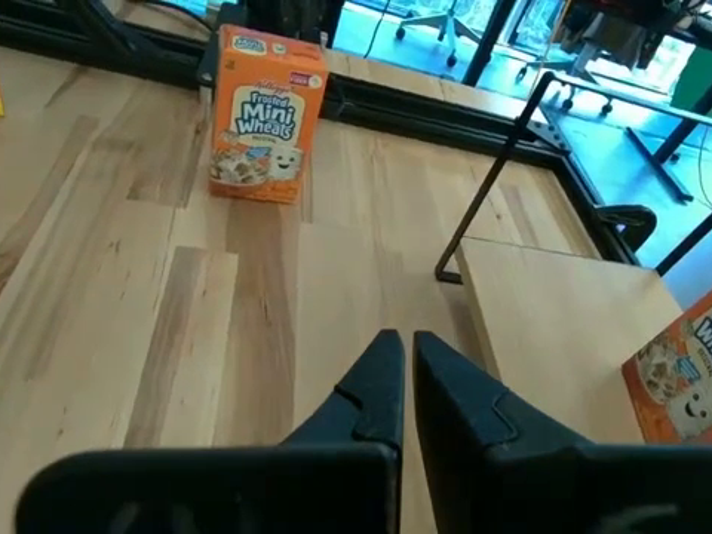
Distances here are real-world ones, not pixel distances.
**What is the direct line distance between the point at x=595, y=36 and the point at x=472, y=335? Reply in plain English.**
Around 3.194 m, point to point.

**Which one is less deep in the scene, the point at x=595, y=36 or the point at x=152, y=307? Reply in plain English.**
The point at x=152, y=307 is closer.

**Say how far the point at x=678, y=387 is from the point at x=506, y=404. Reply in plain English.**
About 0.263 m, straight-line.

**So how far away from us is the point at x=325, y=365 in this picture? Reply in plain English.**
About 0.315 m from the camera.

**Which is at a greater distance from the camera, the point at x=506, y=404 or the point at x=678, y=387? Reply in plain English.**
The point at x=678, y=387, by depth.

